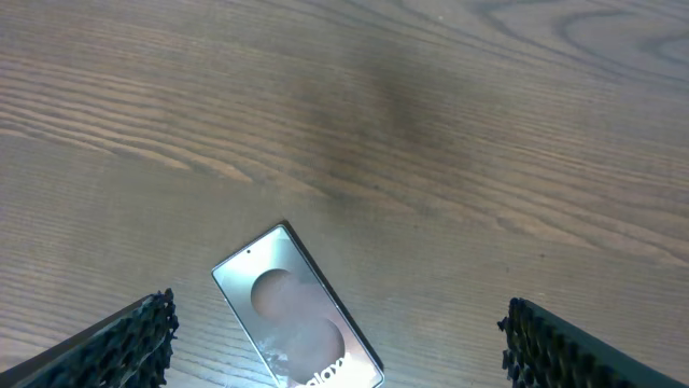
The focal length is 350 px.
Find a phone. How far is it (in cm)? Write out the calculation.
Location: (314, 350)
Edge pixels: (258, 352), (337, 299)
Apparent size = sqrt((337 - 258)^2 + (352 - 299)^2) = 95 px
Physical size: about 8.1 cm
Distance from the camera = focal length * physical size / apparent size = 350 * 8.1 / 95 = 29.8 cm
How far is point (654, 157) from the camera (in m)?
0.369
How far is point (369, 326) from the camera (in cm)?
31.4
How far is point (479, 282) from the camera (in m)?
0.328
